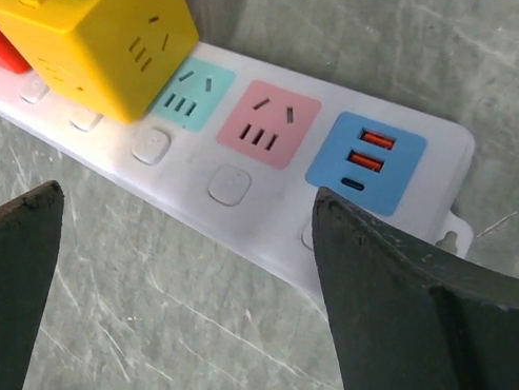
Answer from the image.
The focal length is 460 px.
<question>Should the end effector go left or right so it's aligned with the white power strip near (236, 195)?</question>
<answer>Easy: right.</answer>
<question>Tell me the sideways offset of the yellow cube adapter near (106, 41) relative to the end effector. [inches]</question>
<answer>Something like 1.3 in to the left.</answer>
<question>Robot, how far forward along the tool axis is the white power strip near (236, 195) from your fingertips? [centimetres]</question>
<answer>1.5 cm or so.</answer>
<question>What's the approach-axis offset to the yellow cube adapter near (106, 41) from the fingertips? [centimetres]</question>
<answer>That'd be 5.8 cm.</answer>
